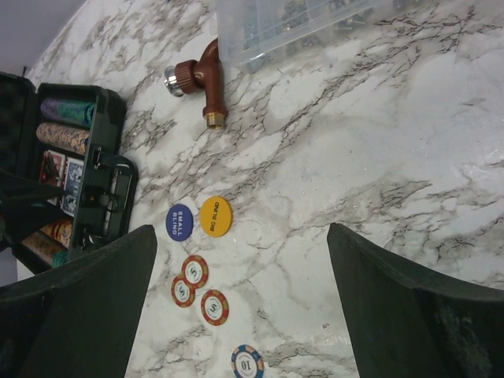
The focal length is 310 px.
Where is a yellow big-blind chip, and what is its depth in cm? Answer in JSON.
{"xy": [216, 216], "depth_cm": 35.8}
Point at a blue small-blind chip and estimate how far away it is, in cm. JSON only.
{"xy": [179, 221], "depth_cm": 39.2}
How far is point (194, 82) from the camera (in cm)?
36.2
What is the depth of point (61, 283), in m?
0.080
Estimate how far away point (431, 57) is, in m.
0.248
